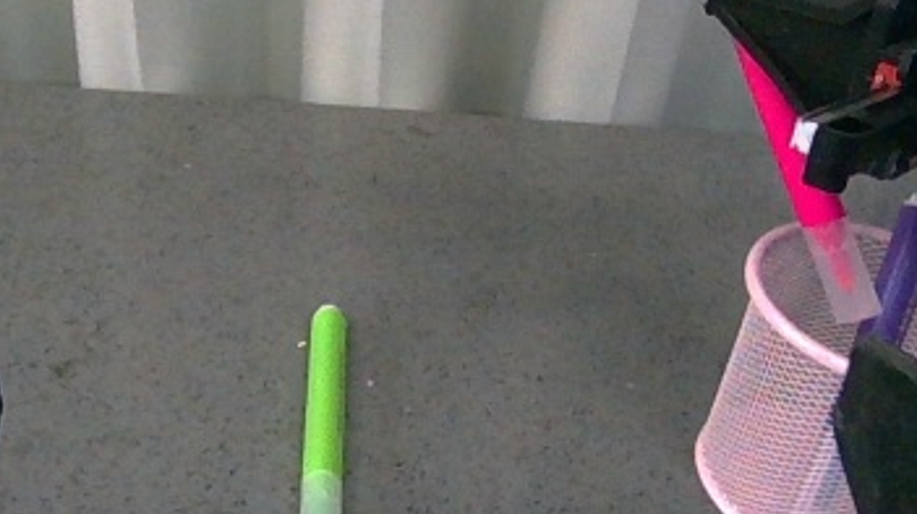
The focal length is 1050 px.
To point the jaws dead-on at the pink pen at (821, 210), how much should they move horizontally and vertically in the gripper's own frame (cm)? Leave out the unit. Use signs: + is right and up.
[+15.3, -10.9]
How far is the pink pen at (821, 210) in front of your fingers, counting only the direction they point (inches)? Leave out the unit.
7.9
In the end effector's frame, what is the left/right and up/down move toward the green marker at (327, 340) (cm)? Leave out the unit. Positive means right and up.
[-0.2, -23.1]
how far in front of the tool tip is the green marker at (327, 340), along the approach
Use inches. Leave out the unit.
11.1
